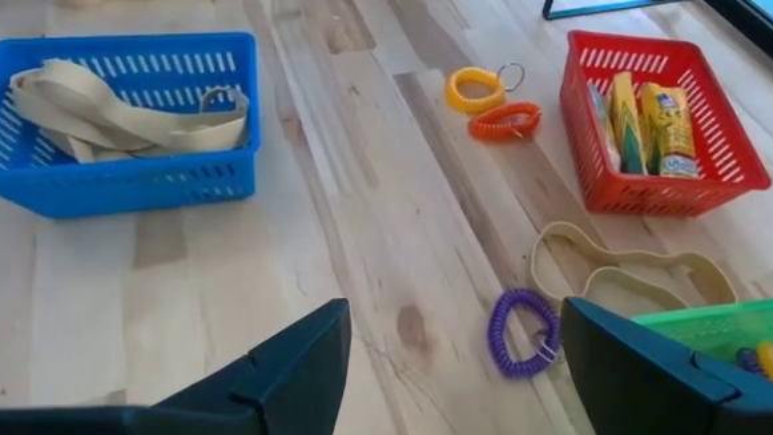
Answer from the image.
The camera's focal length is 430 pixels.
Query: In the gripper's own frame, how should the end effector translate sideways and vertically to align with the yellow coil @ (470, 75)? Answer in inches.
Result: right by 1.2 inches, then up by 2.3 inches
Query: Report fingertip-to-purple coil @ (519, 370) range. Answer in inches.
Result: 6.2 inches
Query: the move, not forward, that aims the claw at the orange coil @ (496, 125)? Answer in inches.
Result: right by 1.9 inches, then up by 0.8 inches
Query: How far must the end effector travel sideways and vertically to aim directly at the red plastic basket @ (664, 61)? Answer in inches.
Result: right by 7.6 inches, then up by 2.7 inches
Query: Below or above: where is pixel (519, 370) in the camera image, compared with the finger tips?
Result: below
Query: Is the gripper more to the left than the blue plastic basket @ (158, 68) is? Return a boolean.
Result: false
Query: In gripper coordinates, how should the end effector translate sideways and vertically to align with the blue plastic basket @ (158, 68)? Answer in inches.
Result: left by 7.7 inches, then up by 2.5 inches
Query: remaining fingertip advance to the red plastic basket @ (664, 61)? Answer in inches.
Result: 11.8 inches
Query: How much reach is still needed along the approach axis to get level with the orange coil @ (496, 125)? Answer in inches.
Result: 10.2 inches
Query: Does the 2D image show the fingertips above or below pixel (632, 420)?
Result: above
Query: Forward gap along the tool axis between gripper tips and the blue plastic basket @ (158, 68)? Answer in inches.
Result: 8.8 inches
